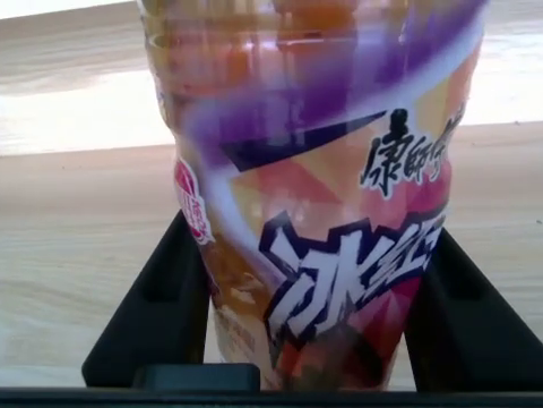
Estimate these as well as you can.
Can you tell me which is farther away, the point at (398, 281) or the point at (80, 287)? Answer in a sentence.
Of the point at (398, 281) and the point at (80, 287), the camera is farther from the point at (80, 287).
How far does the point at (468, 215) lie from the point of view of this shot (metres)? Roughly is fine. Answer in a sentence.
The camera depth at the point at (468, 215) is 0.25 metres.
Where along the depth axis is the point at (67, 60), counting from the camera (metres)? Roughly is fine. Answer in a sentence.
The depth of the point at (67, 60) is 0.39 metres.
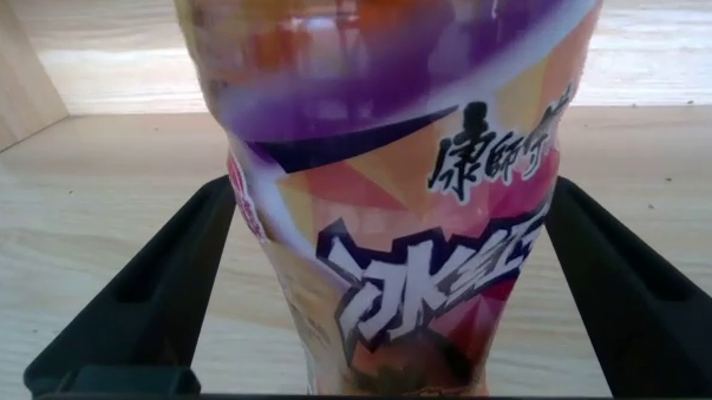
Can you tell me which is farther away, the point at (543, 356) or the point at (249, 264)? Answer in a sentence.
Of the point at (543, 356) and the point at (249, 264), the camera is farther from the point at (249, 264).
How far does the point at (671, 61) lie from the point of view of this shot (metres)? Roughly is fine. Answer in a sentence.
The camera depth at the point at (671, 61) is 0.34 metres.
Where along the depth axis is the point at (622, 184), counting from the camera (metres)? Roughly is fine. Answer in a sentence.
The depth of the point at (622, 184) is 0.26 metres.
